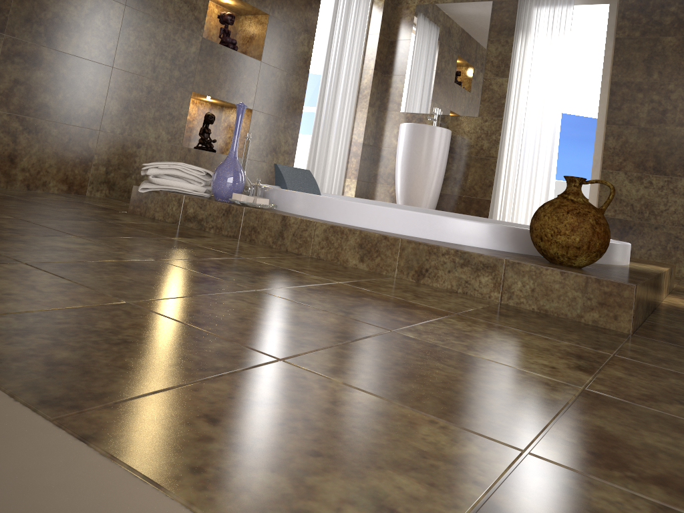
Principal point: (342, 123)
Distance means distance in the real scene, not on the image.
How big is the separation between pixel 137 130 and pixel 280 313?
8.32 ft

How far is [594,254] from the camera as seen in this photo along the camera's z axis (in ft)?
5.47

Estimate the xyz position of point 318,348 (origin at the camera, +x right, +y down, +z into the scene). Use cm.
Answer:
(-4, 34, 88)

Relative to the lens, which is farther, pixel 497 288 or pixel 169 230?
pixel 169 230

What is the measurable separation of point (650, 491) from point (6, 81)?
2.92 metres

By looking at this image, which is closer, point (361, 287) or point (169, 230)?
point (361, 287)

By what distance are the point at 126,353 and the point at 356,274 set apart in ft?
3.54

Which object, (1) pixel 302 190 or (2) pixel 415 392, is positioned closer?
(2) pixel 415 392

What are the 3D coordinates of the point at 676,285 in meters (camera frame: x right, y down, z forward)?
(1.93, 0.93, 3.33)

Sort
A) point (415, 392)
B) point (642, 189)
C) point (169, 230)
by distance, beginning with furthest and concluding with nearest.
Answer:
point (642, 189), point (169, 230), point (415, 392)

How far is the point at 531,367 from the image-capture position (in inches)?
38.2

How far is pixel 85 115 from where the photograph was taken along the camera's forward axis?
307cm

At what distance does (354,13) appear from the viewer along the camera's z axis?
16.8 ft

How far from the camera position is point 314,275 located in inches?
62.6

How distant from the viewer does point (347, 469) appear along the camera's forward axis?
513 mm

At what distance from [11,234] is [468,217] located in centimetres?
270

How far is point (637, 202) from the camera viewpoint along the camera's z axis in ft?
14.2

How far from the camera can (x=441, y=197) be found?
5175 millimetres

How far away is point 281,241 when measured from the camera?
207 centimetres

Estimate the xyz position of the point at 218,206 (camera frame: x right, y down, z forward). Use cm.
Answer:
(-49, 32, 226)

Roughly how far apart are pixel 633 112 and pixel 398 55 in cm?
217

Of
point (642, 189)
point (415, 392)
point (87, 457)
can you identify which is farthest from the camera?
point (642, 189)

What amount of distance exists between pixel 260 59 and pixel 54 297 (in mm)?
3355
